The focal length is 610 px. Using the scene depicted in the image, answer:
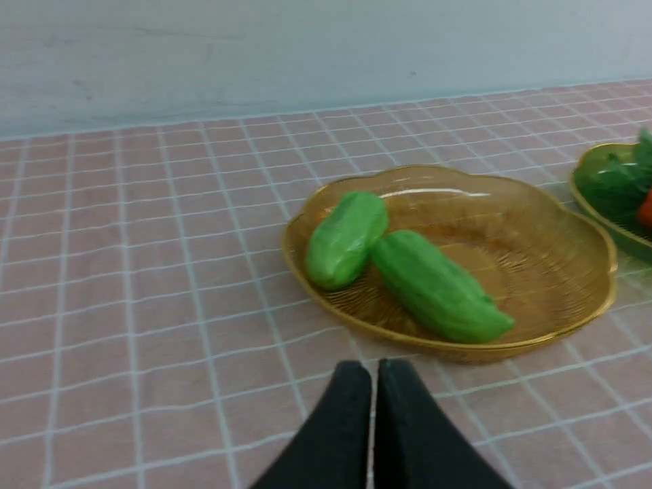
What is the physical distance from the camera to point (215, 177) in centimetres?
63.5

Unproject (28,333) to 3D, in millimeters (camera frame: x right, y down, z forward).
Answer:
(-202, 61, 432)

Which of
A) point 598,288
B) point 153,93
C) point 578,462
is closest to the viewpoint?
point 578,462

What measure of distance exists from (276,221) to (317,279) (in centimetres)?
14.6

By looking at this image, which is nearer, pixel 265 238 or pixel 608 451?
pixel 608 451

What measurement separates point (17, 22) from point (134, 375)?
1.501ft

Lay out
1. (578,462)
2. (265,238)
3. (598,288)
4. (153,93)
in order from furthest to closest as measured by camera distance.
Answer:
(153,93), (265,238), (598,288), (578,462)

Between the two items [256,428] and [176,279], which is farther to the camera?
[176,279]

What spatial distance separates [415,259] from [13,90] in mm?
521

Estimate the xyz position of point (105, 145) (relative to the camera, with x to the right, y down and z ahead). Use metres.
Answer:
(-0.242, -0.109, 0.696)

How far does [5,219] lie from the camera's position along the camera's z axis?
556 mm

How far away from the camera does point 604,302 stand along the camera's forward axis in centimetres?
40.2

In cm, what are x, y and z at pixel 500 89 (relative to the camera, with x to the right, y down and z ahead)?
(25.1, -22.4, 87.6)

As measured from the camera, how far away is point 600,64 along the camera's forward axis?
90.3cm

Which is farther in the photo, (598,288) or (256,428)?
(598,288)

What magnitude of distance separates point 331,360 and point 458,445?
12.86 inches

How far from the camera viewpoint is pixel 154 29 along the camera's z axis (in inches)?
27.85

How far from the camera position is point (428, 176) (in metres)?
0.561

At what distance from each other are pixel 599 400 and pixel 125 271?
14.03 inches

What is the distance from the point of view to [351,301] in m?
0.447

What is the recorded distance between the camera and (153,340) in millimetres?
425

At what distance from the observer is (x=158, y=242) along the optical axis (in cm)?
52.9

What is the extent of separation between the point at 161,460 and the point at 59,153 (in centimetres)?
44.2
